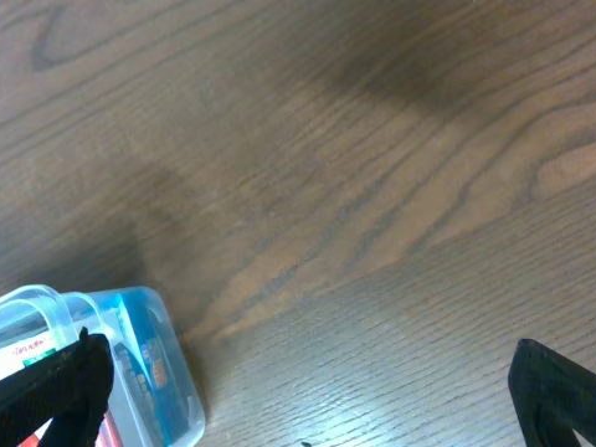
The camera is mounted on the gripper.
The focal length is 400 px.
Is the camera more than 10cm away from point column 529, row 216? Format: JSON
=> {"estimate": true}
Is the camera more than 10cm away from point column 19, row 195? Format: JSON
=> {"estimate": true}
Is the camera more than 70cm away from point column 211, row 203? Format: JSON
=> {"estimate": false}
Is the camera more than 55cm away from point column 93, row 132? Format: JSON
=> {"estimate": false}
